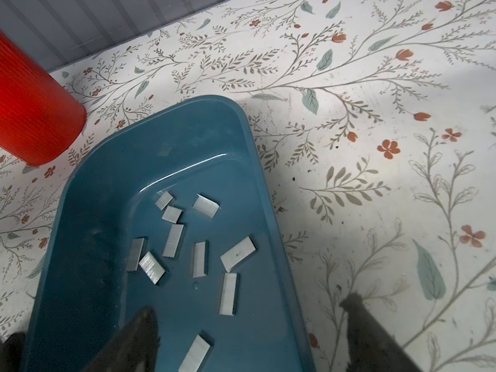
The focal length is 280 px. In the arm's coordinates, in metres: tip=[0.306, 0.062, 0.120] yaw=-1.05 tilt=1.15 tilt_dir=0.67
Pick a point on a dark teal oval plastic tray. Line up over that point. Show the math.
Dark teal oval plastic tray: pixel (187, 151)
Going straight down, the gripper lands at: (303, 353)
Offset right in the picture ≈ -0.091 m
Offset up in the picture ≈ 0.156 m
Picture right, in the arm's axes = (cos(yaw), sin(yaw)) = (cos(-1.05), sin(-1.05)) = (0.498, -0.867)
Picture up, in the arm's axes = (-sin(yaw), cos(yaw)) = (0.867, 0.498)
Move = offset right · picture right + offset up · picture up = -0.091 · (0.498, -0.867) + 0.156 · (0.867, 0.498) = (0.090, 0.157) m
New position = tip + move = (0.306, 0.062) + (0.090, 0.157) = (0.396, 0.219) m
Length of the move = √(0.090² + 0.157²) = 0.181 m
Lined up before moving (within 0.02 m)? 0.181 ≥ 0.02, so no
